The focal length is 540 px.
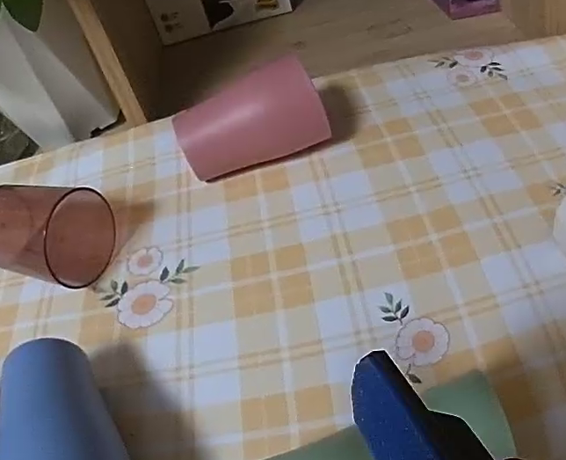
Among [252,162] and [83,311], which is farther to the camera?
[252,162]

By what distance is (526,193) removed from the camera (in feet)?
1.14

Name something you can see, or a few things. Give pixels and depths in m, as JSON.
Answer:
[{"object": "pink cup", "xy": [250, 120], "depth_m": 0.382}, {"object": "blue cup", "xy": [62, 450], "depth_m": 0.210}]

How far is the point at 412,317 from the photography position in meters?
0.30

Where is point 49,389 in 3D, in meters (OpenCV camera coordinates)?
(-0.112, 0.080, 0.242)

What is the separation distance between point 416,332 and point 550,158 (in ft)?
0.58

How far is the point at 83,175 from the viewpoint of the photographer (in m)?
0.46

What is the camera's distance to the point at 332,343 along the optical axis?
0.990 feet

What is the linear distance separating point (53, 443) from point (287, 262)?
0.610 feet

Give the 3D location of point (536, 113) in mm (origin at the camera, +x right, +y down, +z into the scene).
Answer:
(210, -91, 401)

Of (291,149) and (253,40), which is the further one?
(253,40)

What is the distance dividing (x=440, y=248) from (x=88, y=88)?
364 millimetres

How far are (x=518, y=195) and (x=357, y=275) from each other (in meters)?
0.13

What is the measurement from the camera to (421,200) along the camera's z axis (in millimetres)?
363

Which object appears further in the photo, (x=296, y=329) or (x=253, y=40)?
(x=253, y=40)

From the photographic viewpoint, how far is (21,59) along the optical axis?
0.43 meters

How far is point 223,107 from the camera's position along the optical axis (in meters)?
0.38

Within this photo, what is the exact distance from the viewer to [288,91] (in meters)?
0.37
